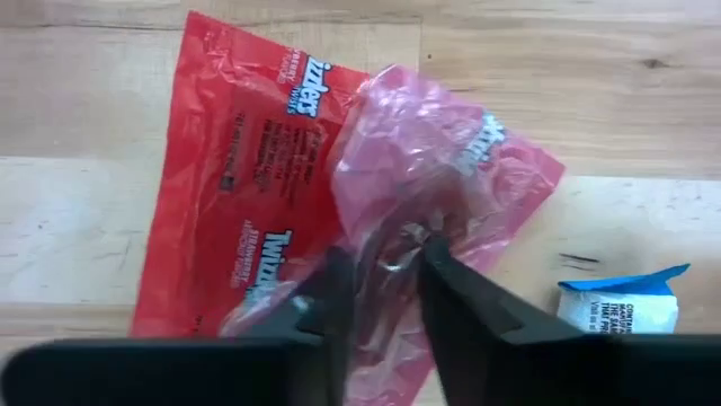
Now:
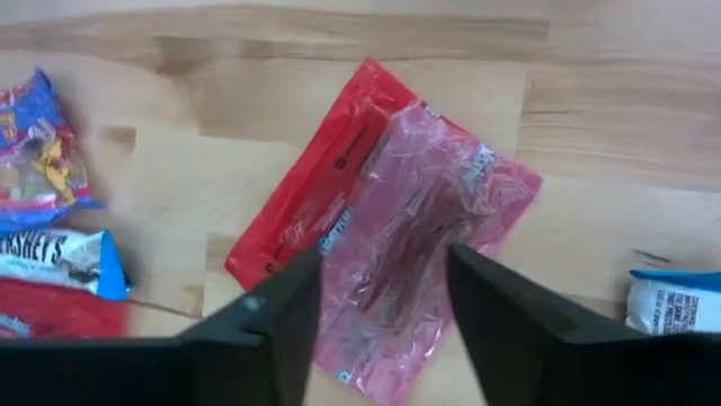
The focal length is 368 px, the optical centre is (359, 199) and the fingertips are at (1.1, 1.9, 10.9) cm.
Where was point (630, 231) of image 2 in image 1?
[555, 232]
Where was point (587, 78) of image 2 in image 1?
[494, 44]
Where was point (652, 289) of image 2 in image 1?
[585, 302]
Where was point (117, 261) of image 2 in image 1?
out of view
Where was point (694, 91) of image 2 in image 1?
[615, 58]
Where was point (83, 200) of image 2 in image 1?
out of view
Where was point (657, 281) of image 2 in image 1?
[589, 291]
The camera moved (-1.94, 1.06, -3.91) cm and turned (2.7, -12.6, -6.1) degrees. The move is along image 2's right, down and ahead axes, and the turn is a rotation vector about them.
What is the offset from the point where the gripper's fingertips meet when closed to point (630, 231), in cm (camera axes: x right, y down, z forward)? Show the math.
Match in image 1: (555, 232)
Lens distortion: small
With the camera's turn undone = (555, 232) rotated by (-2.7, 12.6, 6.1) degrees = (670, 285)
Parallax in y = 285 - 231 = 54 px
Pixels from centre = 285 - 199 = 86 px
Depth = (focal length · move down - pixels from centre · move ahead) / parallax = (368 · 1.06 - 86 · (-3.91)) / 54 = (390.08 - (-336.26)) / 54 = 726.34 / 54 = 13.5 cm
Right of the camera = (x - centre x) · depth / focal length = (630 - 359) · 13.5 / 368 = 9.9 cm
Down from the camera = (y - centre y) · depth / focal length = (231 - 199) · 13.5 / 368 = 1.2 cm
From the fingertips = (right, down, depth) - fingertips = (9.9, 1.2, 13.5) - (1.1, 1.9, 10.9) = (8.8, -0.7, 2.6) cm
Is that point where the fingertips would close? no
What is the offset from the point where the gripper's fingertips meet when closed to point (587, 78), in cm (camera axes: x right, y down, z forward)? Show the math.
Match in image 1: (494, 44)
Lens distortion: small, but the shift is too small to rely on once the turn is undone
Depth ≈ 13.3 cm
Right of the camera ≈ 8.4 cm
Down from the camera ≈ -4.4 cm
From the fingertips = (right, down, depth) - fingertips = (8.4, -4.4, 13.3) - (1.1, 1.9, 10.9) = (7.3, -6.3, 2.4) cm
Is that point where the fingertips would close? no
